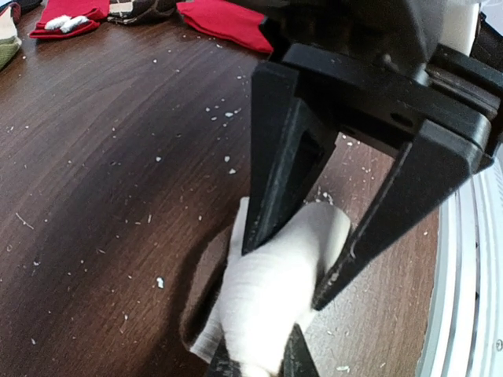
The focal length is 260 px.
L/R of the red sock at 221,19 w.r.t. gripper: Left
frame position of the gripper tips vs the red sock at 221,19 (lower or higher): Lower
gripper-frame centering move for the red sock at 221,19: 45 mm to the left, 159 mm up
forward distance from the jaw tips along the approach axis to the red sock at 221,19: 232 mm
